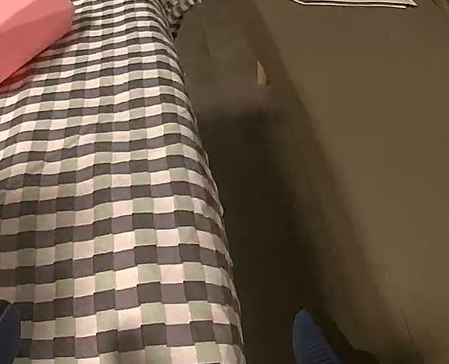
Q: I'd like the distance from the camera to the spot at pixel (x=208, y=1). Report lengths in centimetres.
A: Somewhere near 149.9cm.
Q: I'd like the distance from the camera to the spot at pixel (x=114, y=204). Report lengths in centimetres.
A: Somewhere near 19.7cm.
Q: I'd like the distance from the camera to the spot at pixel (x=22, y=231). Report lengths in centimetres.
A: Somewhere near 18.7cm.
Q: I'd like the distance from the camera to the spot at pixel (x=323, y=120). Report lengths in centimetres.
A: Somewhere near 56.5cm.
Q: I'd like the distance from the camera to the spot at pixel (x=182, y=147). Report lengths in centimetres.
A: Somewhere near 22.7cm.
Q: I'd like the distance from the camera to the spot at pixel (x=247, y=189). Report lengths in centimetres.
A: Somewhere near 89.2cm.
